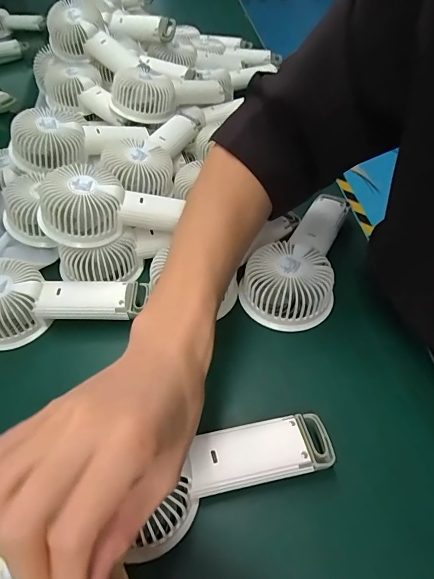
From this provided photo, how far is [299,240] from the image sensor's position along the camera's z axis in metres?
0.403

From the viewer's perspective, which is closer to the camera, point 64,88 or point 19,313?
point 19,313

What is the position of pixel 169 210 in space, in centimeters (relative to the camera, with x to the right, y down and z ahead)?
(-5.2, -8.1, 40.1)

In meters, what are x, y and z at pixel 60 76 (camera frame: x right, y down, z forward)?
(-0.228, -0.305, 0.546)

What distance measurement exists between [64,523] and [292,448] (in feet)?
0.562

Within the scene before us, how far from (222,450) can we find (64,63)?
574 mm

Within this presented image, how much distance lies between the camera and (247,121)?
0.321 m

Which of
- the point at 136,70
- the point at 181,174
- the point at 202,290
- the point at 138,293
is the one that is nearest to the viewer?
the point at 202,290

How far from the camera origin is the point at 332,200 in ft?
1.459

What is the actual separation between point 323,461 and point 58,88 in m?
0.564

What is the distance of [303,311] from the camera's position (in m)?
0.361

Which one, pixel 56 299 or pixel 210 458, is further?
pixel 56 299

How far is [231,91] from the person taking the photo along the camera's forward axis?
0.647m

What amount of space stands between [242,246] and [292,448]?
154 mm

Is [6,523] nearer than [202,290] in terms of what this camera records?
Yes

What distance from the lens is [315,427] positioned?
11.58 inches

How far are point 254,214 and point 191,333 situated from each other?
0.434 ft

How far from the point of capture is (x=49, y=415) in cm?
18.2

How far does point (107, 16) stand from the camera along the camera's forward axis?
1.970 ft

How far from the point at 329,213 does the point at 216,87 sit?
28.1cm

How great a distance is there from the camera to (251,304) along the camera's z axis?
0.374 meters

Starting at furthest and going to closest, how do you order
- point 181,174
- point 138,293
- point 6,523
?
point 181,174 → point 138,293 → point 6,523

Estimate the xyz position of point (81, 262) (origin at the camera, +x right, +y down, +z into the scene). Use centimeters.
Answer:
(-13.6, -2.7, 37.5)
